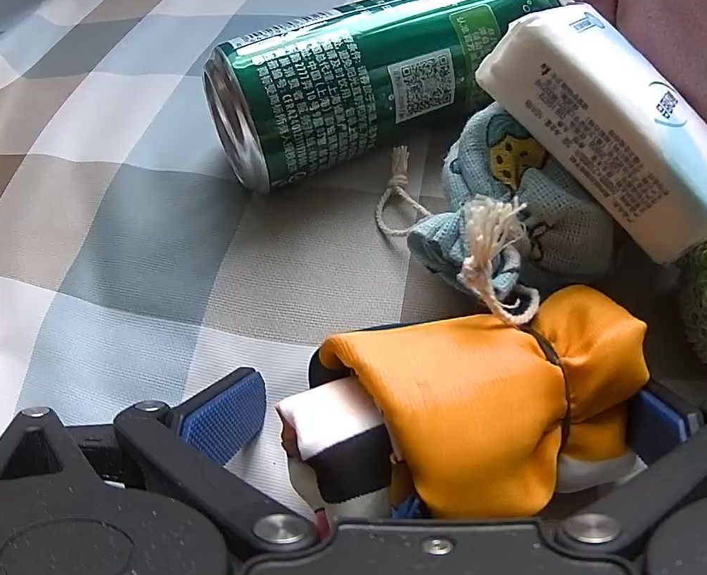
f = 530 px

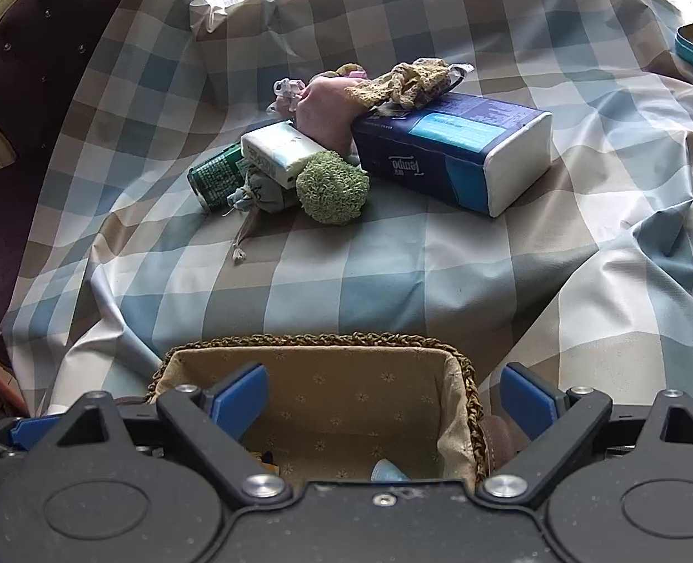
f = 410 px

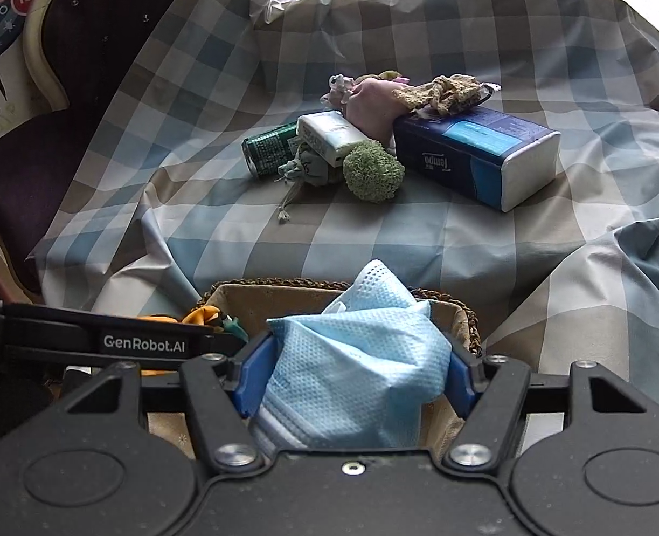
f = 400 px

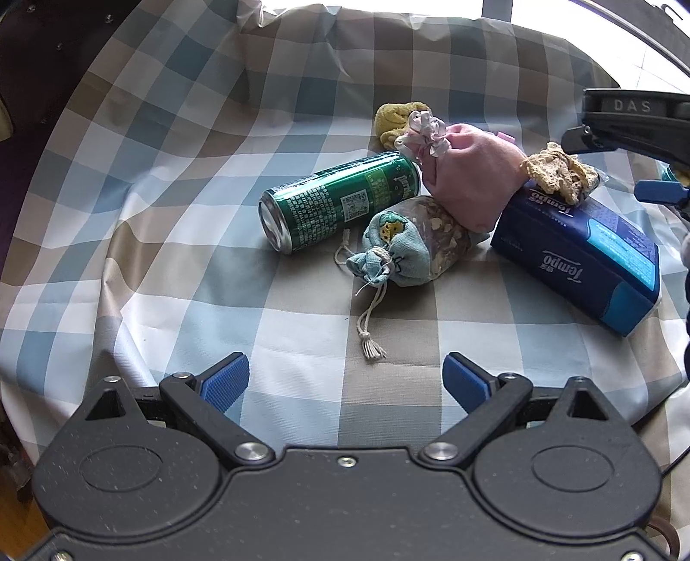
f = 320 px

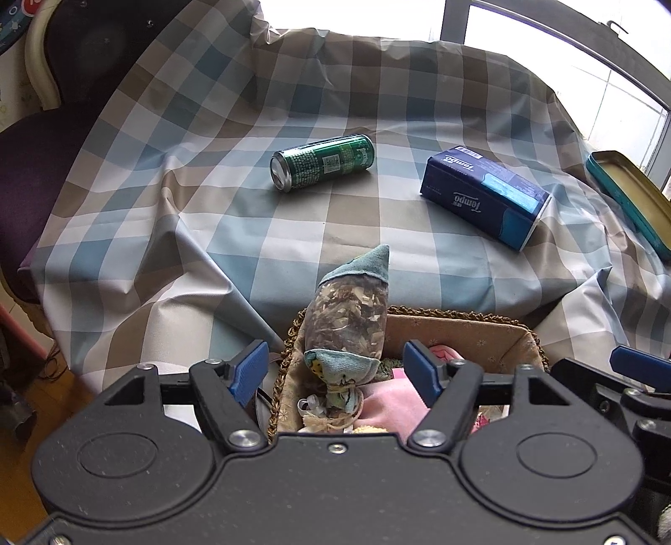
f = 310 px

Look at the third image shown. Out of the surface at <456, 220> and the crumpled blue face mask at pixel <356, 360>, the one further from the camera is the surface at <456, 220>.
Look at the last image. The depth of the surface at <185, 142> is 524 millimeters.
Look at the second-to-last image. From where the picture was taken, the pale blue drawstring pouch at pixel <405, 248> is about 214 millimeters away.
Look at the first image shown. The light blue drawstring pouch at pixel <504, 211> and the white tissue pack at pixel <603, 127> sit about 34 millimeters from each other.
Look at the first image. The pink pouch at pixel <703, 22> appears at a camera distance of 126 millimeters.
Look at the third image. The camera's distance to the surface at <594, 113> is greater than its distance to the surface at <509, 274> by 161 millimeters.
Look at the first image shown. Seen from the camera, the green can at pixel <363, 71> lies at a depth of 164 millimeters.
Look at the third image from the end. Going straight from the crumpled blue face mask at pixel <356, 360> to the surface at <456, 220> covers 281 millimeters.
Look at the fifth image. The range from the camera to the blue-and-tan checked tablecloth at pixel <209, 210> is 372 millimeters.
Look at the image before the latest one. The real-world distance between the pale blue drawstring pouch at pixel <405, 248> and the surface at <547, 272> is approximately 135 millimeters.
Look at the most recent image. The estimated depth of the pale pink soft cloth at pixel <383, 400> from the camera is 218 millimeters.
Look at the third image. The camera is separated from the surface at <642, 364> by 196 millimeters.
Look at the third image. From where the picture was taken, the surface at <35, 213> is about 589 millimeters away.
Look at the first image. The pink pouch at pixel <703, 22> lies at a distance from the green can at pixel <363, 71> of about 115 millimeters.
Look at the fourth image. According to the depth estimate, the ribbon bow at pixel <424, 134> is 240 millimeters from the camera.
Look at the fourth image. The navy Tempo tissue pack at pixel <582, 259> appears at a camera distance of 207 millimeters.
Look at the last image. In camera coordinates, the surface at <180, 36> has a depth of 431 millimeters.
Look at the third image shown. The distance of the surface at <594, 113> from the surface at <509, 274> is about 371 millimeters.
